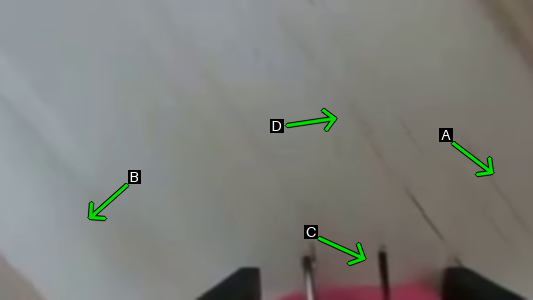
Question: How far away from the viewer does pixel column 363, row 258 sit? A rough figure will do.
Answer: 109 millimeters

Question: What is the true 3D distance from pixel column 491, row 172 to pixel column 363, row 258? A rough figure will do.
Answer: 30 millimeters

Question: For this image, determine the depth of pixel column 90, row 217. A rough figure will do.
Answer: 120 millimeters

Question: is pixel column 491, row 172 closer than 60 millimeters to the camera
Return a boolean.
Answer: False

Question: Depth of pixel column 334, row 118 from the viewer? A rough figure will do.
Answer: 104 millimeters

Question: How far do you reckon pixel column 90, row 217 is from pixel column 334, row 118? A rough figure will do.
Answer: 57 millimeters

